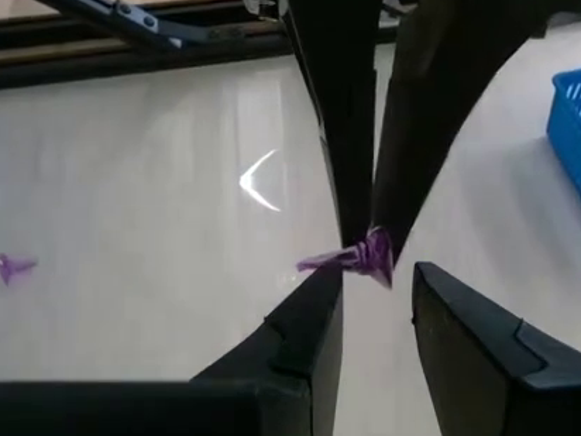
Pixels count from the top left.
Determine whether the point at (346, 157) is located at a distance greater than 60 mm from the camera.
yes
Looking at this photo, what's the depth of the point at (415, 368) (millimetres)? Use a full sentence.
Seen from the camera, the point at (415, 368) lies at a depth of 292 mm.
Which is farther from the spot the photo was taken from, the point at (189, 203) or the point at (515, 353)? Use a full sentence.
For the point at (189, 203) versus the point at (515, 353), the deeper object is the point at (189, 203).
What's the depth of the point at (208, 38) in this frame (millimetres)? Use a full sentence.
The distance from the camera to the point at (208, 38) is 422 mm.
